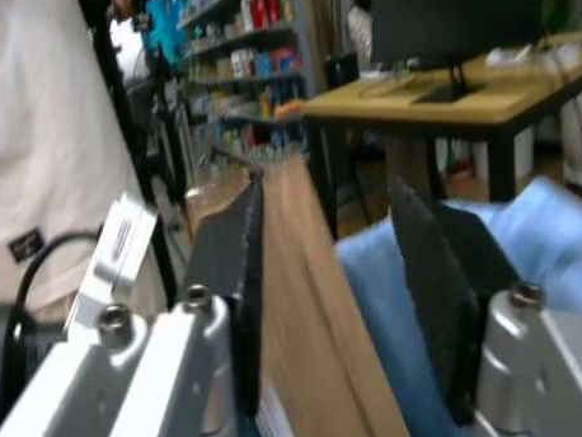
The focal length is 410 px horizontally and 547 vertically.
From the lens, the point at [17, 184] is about 62.2 centimeters away.
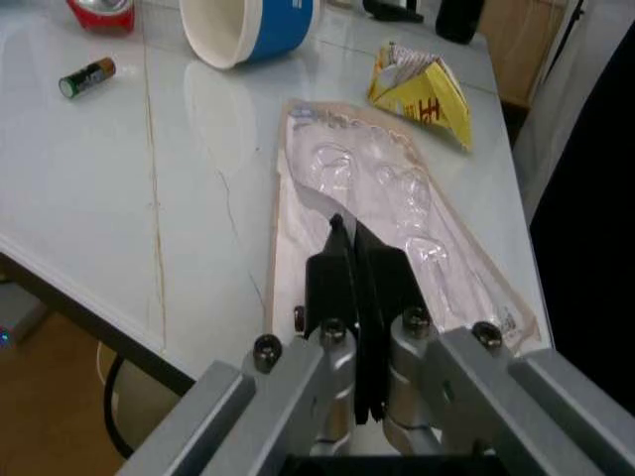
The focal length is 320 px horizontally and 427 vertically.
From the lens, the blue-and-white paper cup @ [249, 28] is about 25.9 centimeters away.
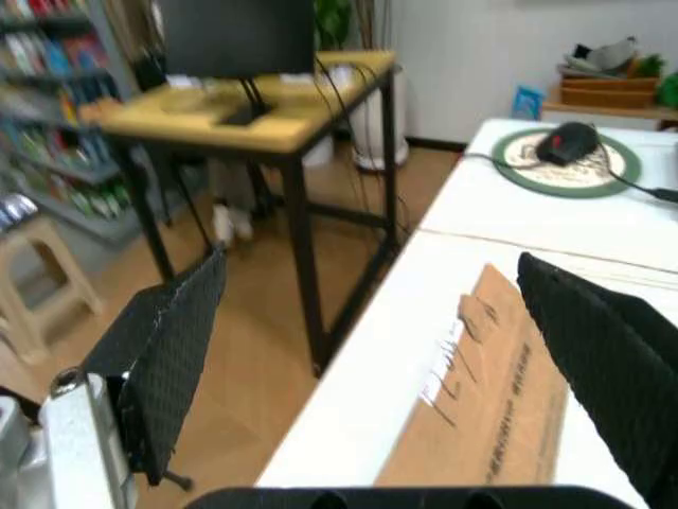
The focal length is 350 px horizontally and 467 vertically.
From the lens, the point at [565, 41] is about 188.4 centimeters away.
